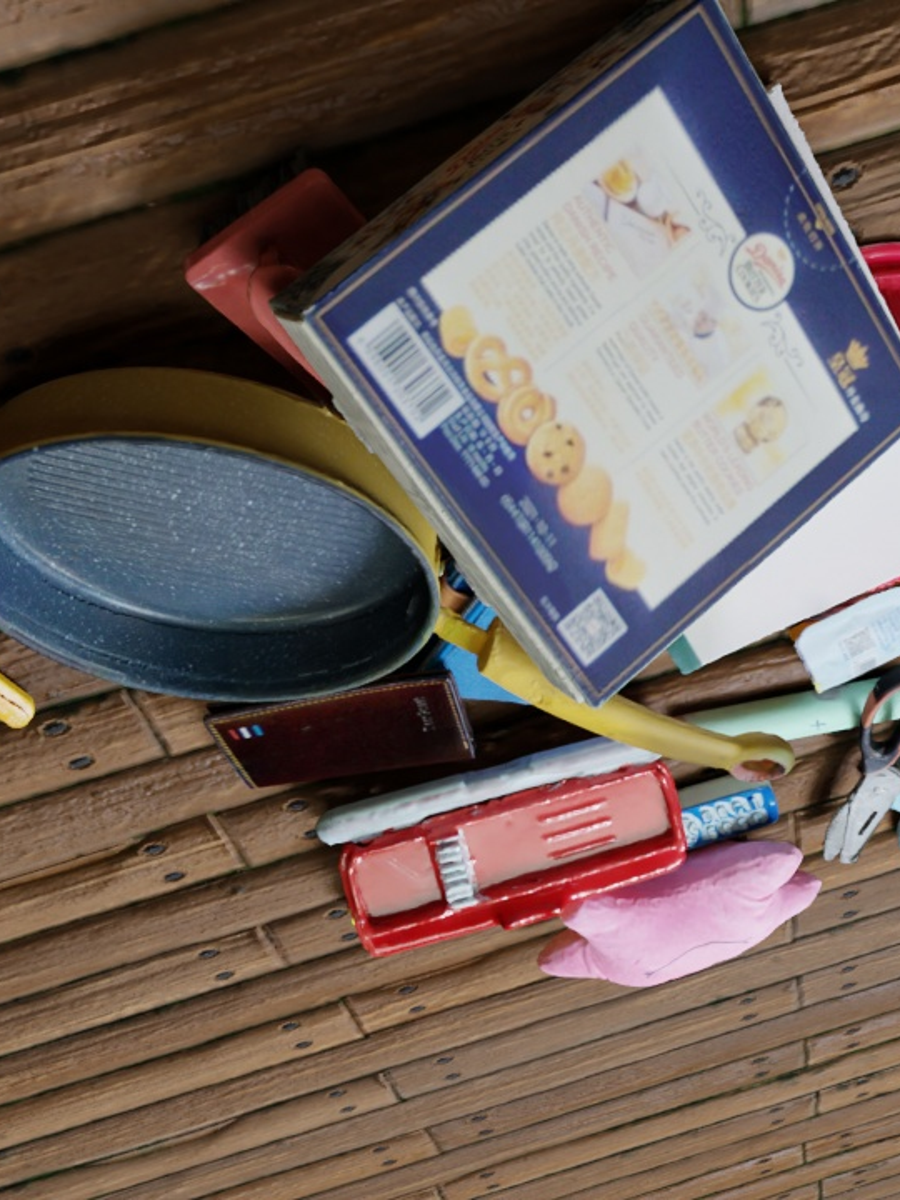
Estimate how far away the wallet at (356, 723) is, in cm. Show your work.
Edges: (226, 756), (467, 714)
True span ~ 12.3 cm
Span in the image = sqrt((467 - 226)**2 + (756 - 714)**2) = 245 px
Focal length ~ 1530 px
Depth = focal length * true span / span in the image = 1530 * 12.3 / 245 = 76.8 cm
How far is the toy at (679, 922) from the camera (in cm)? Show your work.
Edges: (540, 969), (801, 856)
True span ~ 18.5 cm
Span in the image = sqrt((801 - 540)**2 + (969 - 856)**2) = 284 px
Depth = focal length * true span / span in the image = 1530 * 18.5 / 284 = 99.7 cm
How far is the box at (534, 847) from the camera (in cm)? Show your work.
Edges: (347, 907), (681, 812)
True span ~ 19.7 cm
Span in the image = sqrt((681 - 347)**2 + (907 - 812)**2) = 347 px
Depth = focal length * true span / span in the image = 1530 * 19.7 / 347 = 86.9 cm
